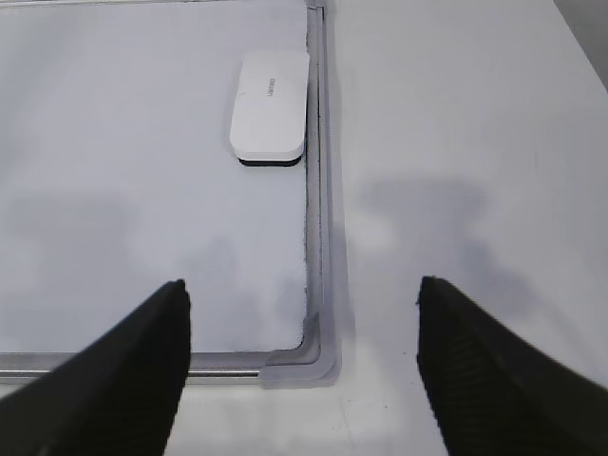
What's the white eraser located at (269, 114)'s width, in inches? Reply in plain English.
Probably around 2.4 in.

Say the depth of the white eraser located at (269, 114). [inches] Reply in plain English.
I'd say 15.1 in.

